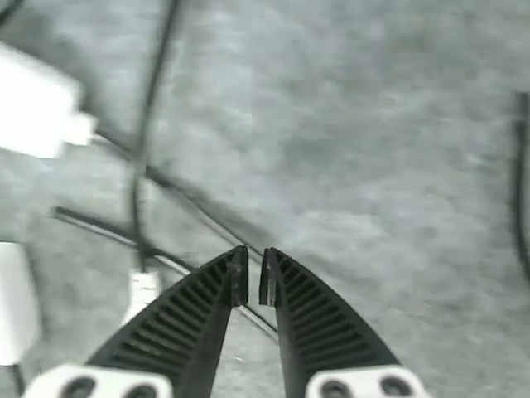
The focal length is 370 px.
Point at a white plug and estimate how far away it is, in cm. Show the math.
Position in the image: (21, 331)
Endpoints: (20, 245), (20, 361)
Span in pixels = 361 - 245 = 116 px
Actual span ~ 5.0 cm
Depth = focal length * actual span / span in pixels = 370 * 5.0 / 116 = 15.9 cm
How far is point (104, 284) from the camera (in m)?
0.166
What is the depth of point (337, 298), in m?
0.105
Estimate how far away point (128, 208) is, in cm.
15.5
